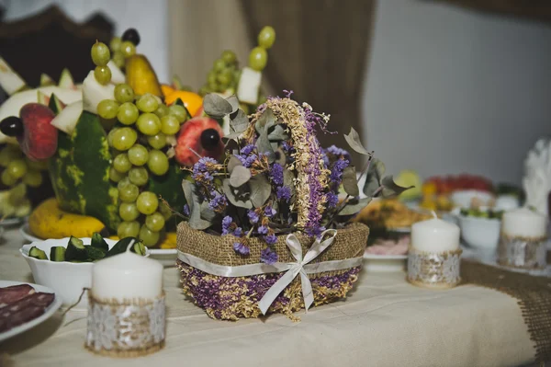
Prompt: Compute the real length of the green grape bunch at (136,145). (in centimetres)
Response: Looks like 26 centimetres.

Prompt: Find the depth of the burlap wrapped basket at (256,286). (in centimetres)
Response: 81 centimetres or so.

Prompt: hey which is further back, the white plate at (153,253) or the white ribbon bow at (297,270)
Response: I think the white plate.

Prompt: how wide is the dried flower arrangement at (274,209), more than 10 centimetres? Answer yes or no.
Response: yes

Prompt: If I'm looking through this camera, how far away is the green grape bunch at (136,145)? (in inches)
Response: I'd say 37 inches.

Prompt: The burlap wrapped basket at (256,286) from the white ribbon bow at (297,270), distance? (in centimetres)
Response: Close to 5 centimetres.

